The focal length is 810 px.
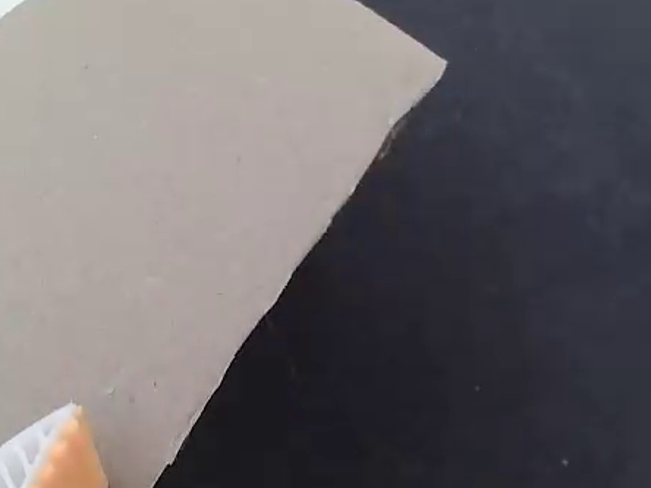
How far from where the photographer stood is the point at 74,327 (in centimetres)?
14.4

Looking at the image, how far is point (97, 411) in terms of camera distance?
0.455 ft

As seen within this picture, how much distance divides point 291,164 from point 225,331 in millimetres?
42

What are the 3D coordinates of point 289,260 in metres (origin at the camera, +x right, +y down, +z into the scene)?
(-0.007, 0.003, 0.164)

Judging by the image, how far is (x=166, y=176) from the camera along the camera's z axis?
0.17m

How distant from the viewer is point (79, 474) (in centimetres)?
11.7

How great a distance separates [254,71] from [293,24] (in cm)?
2.0

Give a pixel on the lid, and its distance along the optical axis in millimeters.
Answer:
(110, 183), 160 millimeters

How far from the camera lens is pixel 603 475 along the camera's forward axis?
25.2 cm

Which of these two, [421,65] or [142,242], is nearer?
[142,242]

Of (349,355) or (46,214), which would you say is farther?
(349,355)

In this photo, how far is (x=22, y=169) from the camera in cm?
15.5

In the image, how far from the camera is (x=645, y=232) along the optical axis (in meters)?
0.32

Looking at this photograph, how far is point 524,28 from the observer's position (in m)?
0.35

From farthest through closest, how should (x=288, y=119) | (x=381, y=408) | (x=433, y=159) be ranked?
(x=433, y=159), (x=381, y=408), (x=288, y=119)

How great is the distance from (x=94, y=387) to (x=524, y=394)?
0.16m

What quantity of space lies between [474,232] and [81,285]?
0.17 m

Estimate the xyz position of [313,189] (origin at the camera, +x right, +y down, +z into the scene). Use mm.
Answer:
(-3, -12, 174)
